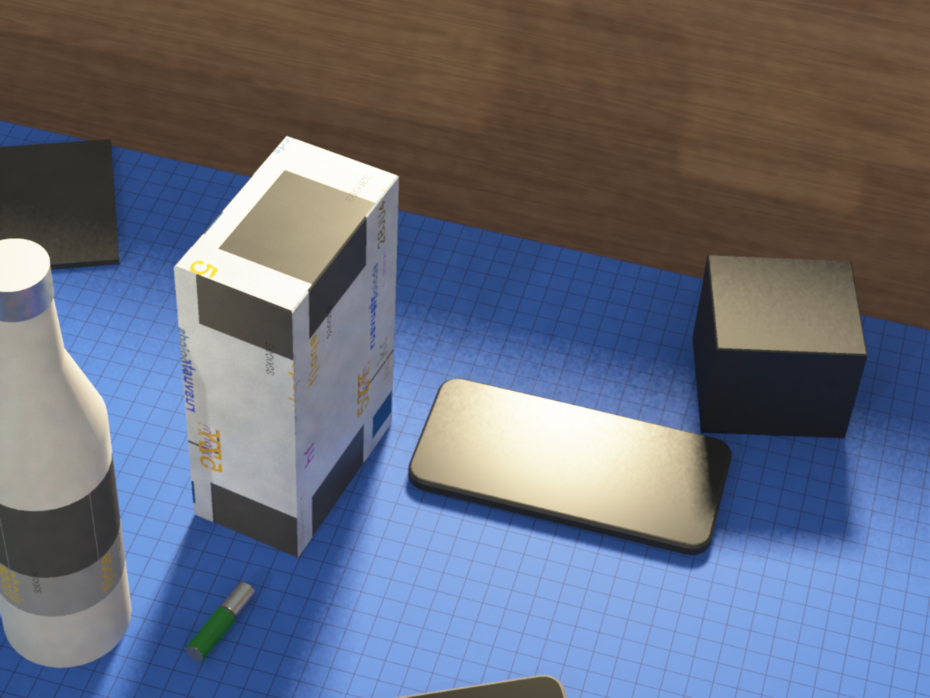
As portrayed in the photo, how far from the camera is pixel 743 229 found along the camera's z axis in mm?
1351

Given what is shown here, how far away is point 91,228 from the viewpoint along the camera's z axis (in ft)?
3.755

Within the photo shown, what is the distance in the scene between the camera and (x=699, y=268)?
1387mm

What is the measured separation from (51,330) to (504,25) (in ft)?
1.788

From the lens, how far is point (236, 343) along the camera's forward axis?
90.3 cm

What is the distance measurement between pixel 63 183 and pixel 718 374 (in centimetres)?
40.0

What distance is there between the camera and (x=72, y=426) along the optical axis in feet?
2.771

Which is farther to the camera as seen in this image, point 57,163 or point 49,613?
point 57,163

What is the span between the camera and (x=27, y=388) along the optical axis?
2.715ft

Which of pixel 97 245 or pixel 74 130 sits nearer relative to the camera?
pixel 97 245

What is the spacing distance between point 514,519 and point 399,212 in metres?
0.232

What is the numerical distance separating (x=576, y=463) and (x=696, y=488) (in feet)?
0.203

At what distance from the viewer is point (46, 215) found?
1150mm

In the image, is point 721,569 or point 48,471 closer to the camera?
point 48,471

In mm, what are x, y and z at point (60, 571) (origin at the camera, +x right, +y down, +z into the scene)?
(-178, 98, 894)

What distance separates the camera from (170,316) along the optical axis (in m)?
1.106

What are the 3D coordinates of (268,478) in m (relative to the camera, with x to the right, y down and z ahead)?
(-0.093, 0.061, 0.961)

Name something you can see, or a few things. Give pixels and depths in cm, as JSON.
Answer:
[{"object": "phone", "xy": [572, 466], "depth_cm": 103.3}]
